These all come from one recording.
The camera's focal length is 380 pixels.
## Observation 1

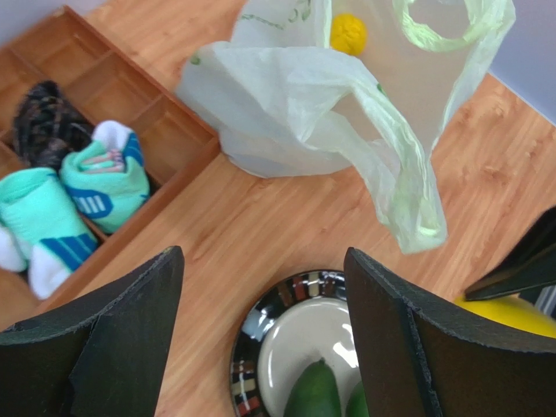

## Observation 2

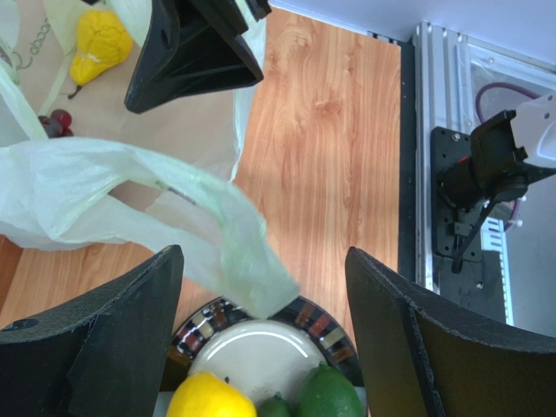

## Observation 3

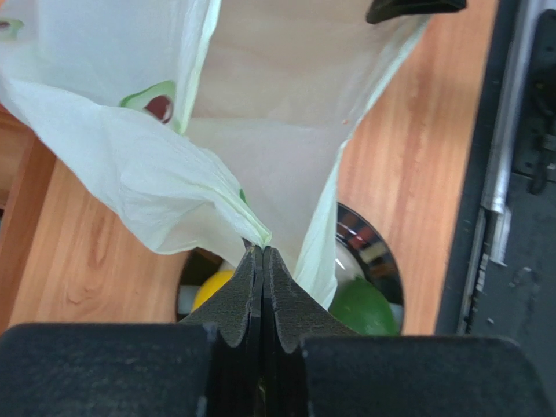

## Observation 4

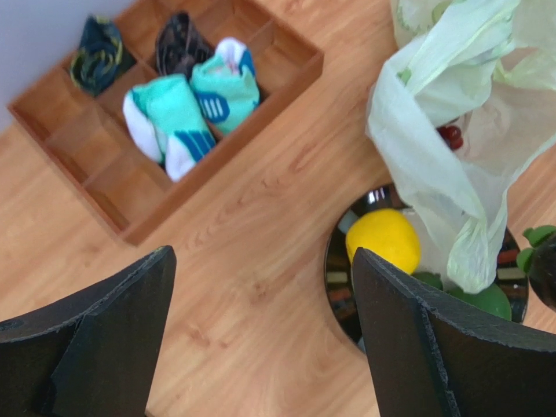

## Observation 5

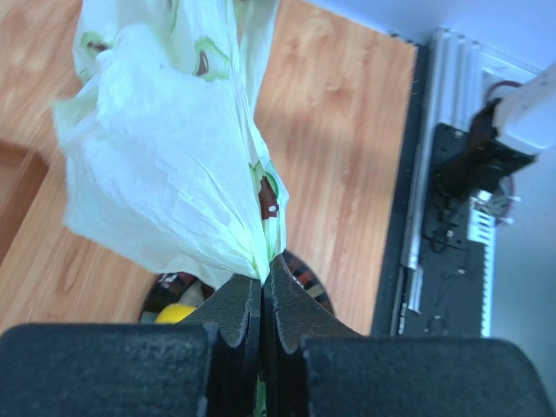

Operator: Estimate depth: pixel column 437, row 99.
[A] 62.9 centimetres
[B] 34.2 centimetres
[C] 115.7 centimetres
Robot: [A] 62.9 centimetres
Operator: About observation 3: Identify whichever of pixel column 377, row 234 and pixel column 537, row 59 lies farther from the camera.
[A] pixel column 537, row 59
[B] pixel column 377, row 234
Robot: [A] pixel column 537, row 59
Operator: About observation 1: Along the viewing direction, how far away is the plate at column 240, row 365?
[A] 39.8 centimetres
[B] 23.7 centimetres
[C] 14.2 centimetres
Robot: [A] 39.8 centimetres
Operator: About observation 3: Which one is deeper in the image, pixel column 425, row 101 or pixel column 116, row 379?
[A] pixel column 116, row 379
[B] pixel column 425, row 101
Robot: [B] pixel column 425, row 101
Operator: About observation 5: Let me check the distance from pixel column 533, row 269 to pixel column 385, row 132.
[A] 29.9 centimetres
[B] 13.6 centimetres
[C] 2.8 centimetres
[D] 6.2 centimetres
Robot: [A] 29.9 centimetres
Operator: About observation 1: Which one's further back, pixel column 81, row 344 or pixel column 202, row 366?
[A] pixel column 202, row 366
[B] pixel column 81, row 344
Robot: [A] pixel column 202, row 366
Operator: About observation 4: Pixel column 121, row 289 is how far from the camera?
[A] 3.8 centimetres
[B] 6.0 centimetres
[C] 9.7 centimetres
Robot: [C] 9.7 centimetres
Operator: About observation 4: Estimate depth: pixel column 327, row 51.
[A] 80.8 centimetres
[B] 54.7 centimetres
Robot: [B] 54.7 centimetres
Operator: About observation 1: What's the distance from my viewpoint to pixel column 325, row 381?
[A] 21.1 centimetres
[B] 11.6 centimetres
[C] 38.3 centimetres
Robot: [C] 38.3 centimetres
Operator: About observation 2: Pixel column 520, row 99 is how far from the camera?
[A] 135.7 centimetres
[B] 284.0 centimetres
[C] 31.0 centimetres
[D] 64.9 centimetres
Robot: [D] 64.9 centimetres
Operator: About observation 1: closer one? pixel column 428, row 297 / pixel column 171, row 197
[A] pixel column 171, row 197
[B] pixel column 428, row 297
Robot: [B] pixel column 428, row 297
